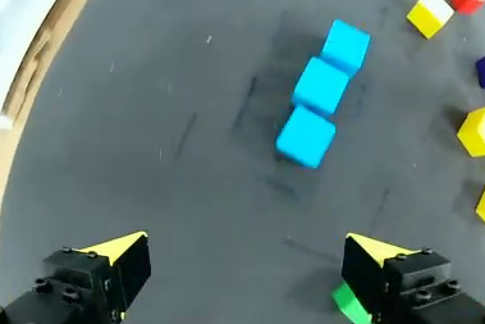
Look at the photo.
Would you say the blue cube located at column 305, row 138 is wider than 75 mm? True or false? False
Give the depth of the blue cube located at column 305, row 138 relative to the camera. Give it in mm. Approximately 170 mm
